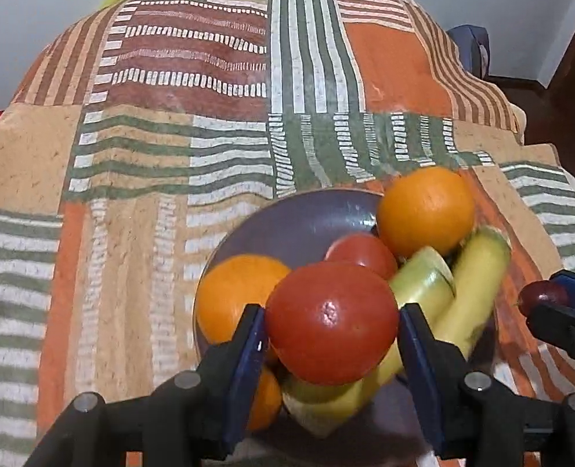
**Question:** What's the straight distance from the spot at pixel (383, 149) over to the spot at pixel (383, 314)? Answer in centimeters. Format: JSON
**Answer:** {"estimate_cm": 28.7}

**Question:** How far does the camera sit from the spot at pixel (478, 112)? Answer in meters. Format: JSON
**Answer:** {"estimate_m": 0.393}

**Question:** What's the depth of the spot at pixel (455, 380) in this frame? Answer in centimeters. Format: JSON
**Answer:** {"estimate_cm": 7.6}

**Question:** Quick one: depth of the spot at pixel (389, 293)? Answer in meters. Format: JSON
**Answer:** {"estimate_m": 0.116}

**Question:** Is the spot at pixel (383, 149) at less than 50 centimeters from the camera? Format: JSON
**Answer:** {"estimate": true}

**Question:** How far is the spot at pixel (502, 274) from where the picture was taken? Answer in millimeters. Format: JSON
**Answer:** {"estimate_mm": 200}

